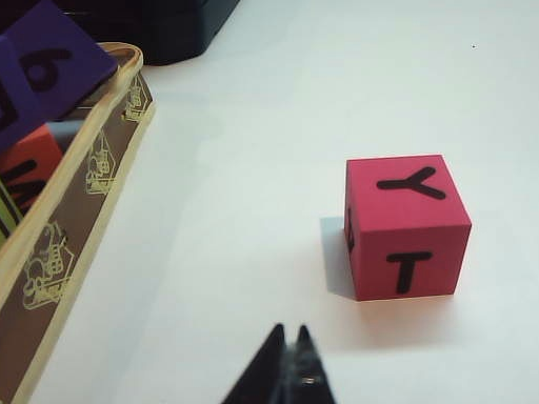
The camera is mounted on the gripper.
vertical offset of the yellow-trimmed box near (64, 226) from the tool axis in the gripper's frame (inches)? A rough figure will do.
It's 3 in down in the gripper's frame.
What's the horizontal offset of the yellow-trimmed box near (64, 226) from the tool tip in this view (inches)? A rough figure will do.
Probably 5 in to the left.
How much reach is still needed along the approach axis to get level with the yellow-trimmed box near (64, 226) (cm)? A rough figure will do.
About 12 cm.
